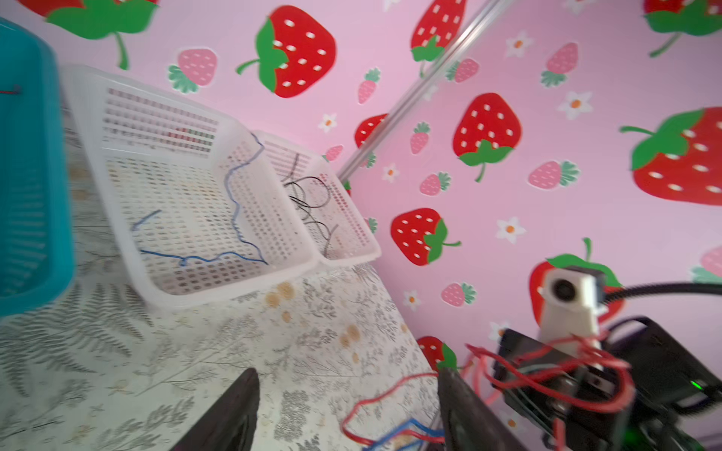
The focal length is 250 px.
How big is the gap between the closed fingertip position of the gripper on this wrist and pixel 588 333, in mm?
261

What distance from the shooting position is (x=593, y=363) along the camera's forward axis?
0.223 metres

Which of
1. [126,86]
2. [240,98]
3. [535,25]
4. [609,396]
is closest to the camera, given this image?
[609,396]

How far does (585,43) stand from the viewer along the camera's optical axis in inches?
22.82

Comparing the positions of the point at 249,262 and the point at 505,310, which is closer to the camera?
the point at 249,262

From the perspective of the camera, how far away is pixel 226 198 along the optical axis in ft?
1.690

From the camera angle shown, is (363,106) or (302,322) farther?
(363,106)

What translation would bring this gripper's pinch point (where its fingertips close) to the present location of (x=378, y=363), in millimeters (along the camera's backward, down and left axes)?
(-473, 216, -64)

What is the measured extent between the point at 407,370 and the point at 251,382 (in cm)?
62.4

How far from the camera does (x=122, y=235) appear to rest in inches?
9.81

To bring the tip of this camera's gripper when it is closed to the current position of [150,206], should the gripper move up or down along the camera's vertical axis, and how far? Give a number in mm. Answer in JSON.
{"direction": "up", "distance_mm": 95}

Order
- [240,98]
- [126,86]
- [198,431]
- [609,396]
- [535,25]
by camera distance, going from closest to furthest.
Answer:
1. [198,431]
2. [609,396]
3. [126,86]
4. [240,98]
5. [535,25]

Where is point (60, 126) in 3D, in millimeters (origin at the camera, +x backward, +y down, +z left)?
(-264, -109, 303)

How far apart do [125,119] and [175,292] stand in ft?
0.882

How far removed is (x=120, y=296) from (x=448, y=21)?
886 mm

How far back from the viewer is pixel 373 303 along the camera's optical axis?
0.692 meters

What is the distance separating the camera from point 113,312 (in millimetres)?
294

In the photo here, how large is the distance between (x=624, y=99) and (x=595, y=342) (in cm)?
60.2

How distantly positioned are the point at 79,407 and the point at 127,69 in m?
0.463

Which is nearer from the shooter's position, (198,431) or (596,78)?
(198,431)

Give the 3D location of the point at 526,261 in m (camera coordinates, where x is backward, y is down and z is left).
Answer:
(-0.638, 0.058, -0.446)

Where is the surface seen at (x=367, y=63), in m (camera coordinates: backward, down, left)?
(-0.648, -0.416, -0.043)

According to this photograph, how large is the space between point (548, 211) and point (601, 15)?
1.366ft

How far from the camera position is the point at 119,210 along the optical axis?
25.9cm

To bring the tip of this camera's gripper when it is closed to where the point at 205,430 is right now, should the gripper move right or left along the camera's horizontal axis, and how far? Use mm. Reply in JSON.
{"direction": "left", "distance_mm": 37}

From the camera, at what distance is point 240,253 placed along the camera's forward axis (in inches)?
18.10

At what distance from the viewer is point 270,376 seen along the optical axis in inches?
15.02
